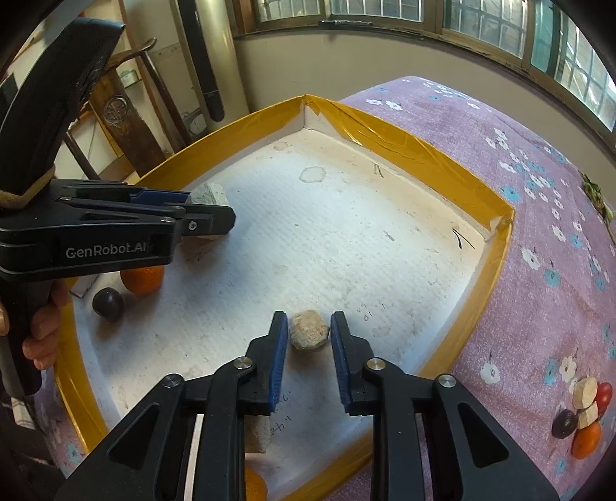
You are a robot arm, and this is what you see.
Find the depth of the point at (161,311). Measure in cm. Leave out the unit. 13.8
The point at (337,90) is how far from the camera (cm)? Leave out the unit. 114.7
Give the depth of the point at (428,404) relative to the camera. Measure in cm. Leave out the unit. 6.2
Tell me the distance between the point at (340,86) and the point at (337,90). Measure in cm. Leave out the unit. 4.2
Need depth of the point at (288,271) from the camera. Measure in cm. Leave out the unit. 15.0
Which is nearer in depth, the point at (337,300) or the point at (340,86)? point at (337,300)
How far into the scene is the point at (436,305), counting from the camera (cm)? Leave out the unit. 13.2
Determine the distance from the point at (288,271) to the point at (428,404). Measure in cm. Leave out the unit. 11.1
